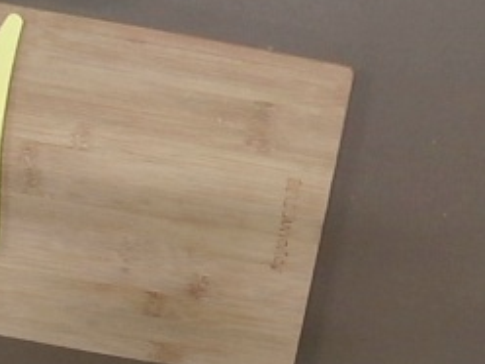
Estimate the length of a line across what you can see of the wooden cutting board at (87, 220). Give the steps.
Actual size ≈ 23.6 cm
Edge pixels: (65, 345), (124, 26)
Size in the image = sqrt((124 - 65)^2 + (345 - 26)^2) = 324 px
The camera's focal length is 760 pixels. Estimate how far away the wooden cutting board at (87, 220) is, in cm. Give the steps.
Depth = focal length * actual size / size in the image = 760 * 23.6 / 324 = 55.4 cm
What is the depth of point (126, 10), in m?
0.531
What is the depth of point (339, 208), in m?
0.555
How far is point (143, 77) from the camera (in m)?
0.525
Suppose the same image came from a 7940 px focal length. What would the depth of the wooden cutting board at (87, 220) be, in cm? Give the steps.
Depth = focal length * actual size / size in the image = 7940 * 23.6 / 324 = 578.3 cm
